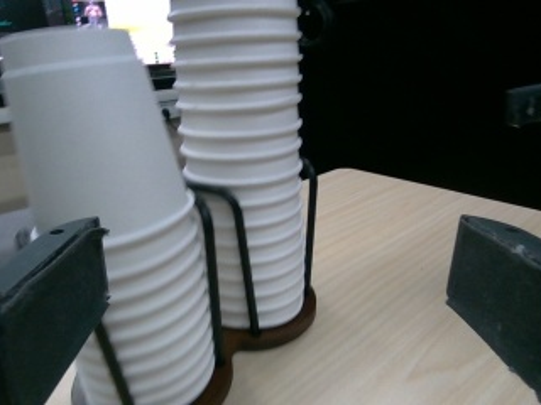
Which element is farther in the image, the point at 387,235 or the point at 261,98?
the point at 387,235

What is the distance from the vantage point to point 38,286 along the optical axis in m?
0.06

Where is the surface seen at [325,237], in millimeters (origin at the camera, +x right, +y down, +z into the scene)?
(64, 41, 440)

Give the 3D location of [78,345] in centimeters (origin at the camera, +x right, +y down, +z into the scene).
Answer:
(-4.2, 3.1, 7.7)

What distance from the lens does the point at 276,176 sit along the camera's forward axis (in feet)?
0.80

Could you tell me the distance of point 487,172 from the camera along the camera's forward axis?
1.18 m

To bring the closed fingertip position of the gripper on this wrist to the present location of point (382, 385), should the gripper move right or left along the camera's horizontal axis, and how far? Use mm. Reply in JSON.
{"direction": "right", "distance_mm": 71}

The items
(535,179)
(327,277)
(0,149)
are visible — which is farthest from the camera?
(0,149)

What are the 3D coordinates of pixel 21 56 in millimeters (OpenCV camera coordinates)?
(-103, -61, 145)

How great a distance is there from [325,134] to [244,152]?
1454mm

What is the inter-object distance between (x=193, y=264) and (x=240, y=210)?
0.05 meters

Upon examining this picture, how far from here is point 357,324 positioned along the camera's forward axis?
299 mm

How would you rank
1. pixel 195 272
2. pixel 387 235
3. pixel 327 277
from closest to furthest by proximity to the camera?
pixel 195 272 < pixel 327 277 < pixel 387 235

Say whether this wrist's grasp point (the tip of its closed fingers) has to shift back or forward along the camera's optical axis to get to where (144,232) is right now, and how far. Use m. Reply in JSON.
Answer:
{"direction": "forward", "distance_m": 0.058}

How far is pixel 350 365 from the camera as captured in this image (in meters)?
0.26

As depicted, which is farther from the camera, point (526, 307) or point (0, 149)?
point (0, 149)

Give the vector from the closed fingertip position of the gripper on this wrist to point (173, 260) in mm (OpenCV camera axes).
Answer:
(-53, 23, 73)

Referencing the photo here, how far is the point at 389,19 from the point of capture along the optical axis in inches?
50.55

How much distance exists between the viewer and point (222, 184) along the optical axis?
23.5cm

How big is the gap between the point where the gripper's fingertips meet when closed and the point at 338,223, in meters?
0.37

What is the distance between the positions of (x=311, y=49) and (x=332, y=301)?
1446 millimetres

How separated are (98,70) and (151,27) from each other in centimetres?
203.7

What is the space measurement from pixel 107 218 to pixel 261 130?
0.353ft

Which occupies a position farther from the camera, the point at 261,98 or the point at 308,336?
the point at 308,336

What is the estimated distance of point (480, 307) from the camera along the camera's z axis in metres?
0.09

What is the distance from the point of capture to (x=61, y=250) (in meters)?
0.07

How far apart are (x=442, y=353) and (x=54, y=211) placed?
0.876 feet
